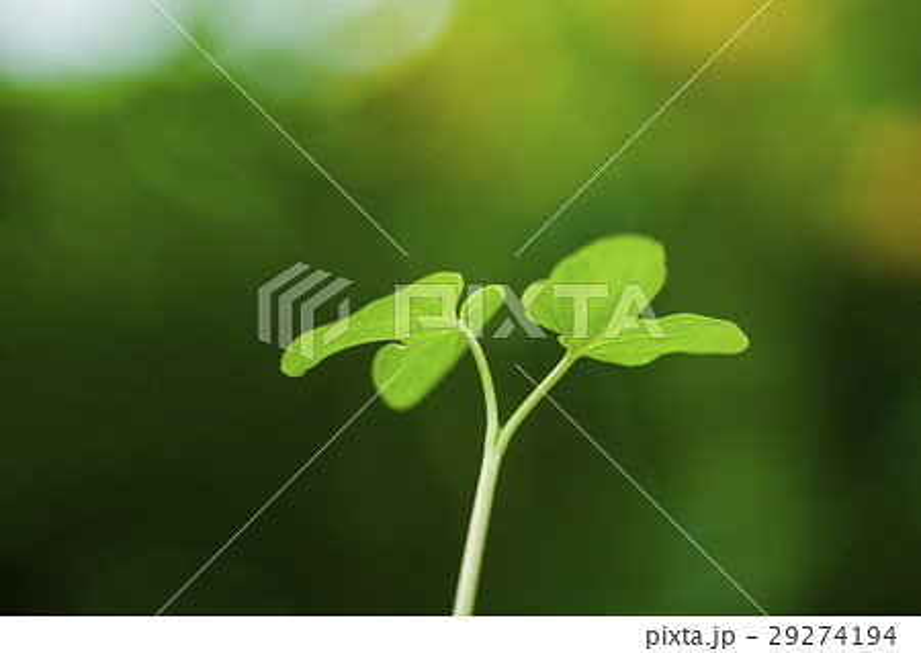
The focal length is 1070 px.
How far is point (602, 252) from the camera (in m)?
0.11
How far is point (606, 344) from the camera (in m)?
0.13
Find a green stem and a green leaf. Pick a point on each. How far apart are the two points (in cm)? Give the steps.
Green stem: at (492, 475), depth ~ 11.3 cm
Green leaf: at (619, 306), depth ~ 12.1 cm
Difference in the image plane ~ 2.3 cm
Depth difference = 12.1 - 11.3 = 0.8 cm
Total distance = sqrt(difference in the image plane**2 + depth difference**2) = sqrt(2.3**2 + 0.8**2) = 2.4 cm
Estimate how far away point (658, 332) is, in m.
0.12
